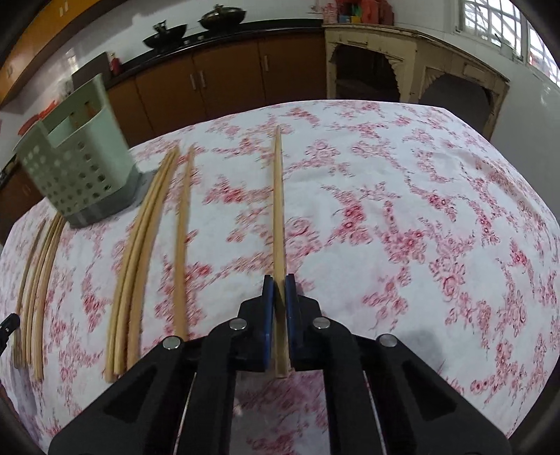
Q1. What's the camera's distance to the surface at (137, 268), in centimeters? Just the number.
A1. 14.3

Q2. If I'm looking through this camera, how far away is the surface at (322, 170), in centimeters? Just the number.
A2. 19.8

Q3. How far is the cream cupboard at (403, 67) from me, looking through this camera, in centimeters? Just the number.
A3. 48.5

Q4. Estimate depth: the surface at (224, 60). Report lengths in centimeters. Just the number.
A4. 92.8

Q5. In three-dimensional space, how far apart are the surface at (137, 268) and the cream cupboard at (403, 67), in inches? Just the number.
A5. 33.5

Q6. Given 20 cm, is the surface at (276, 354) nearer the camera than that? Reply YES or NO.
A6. YES

